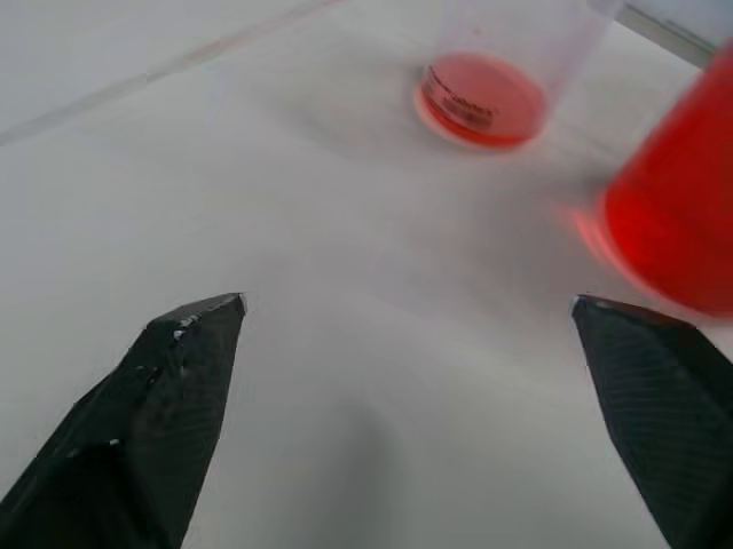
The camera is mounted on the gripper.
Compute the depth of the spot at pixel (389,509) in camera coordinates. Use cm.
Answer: Looks like 11.4 centimeters.
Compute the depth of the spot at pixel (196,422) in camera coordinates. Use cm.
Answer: Looks like 7.2 centimeters.
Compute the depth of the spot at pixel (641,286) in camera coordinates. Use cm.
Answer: Looks like 18.1 centimeters.
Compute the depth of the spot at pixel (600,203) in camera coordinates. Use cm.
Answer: Looks like 20.8 centimeters.
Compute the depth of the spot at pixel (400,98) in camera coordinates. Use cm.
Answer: Looks like 22.1 centimeters.
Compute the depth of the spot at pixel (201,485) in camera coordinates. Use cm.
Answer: Looks like 7.4 centimeters.
